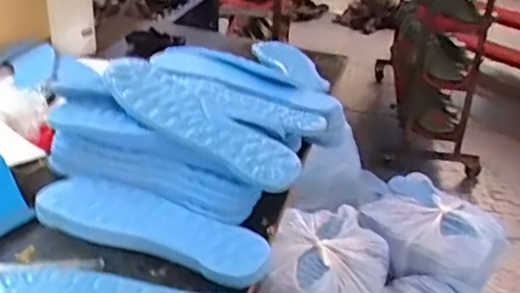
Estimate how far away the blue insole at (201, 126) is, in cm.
59.6
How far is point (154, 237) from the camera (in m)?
0.549
